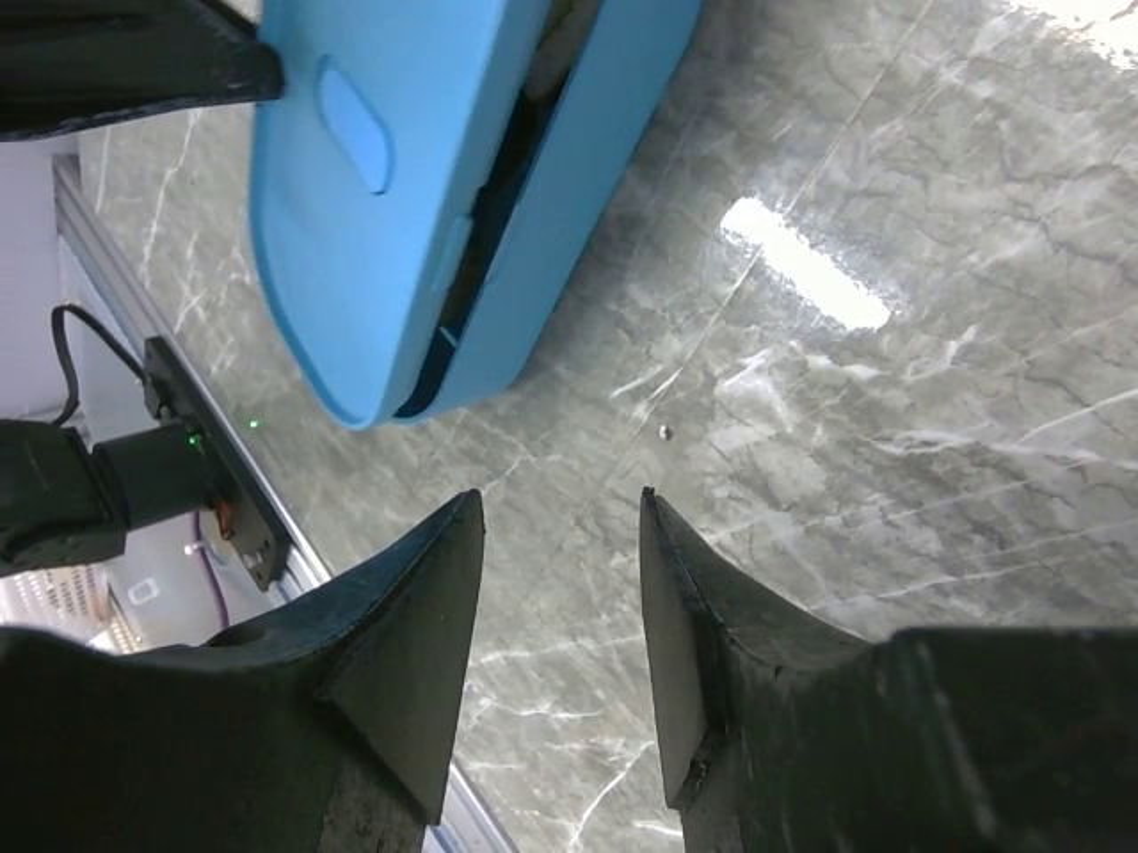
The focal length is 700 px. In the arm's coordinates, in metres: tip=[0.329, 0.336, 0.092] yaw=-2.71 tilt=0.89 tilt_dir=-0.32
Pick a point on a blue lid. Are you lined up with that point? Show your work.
Blue lid: at (377, 146)
Where the gripper would land if lowered straight down: (742, 425)
Offset right in the image ≈ -0.074 m
Offset up in the image ≈ 0.076 m
Image right, in the arm's axes = (cos(yaw), sin(yaw)) = (cos(-2.71), sin(-2.71)) = (-0.908, -0.418)
Image up, in the arm's axes = (-sin(yaw), cos(yaw)) = (0.418, -0.908)
Move = offset right × image right + offset up × image up = -0.074 × (-0.908, -0.418) + 0.076 × (0.418, -0.908) = (0.099, -0.038) m
Goal = tip + move = (0.329, 0.336) + (0.099, -0.038) = (0.428, 0.298) m
Distance to move = √(0.099² + (-0.038)²) = 0.106 m
Lined up (within 0.02 m)? 0.106 ≥ 0.02, so no
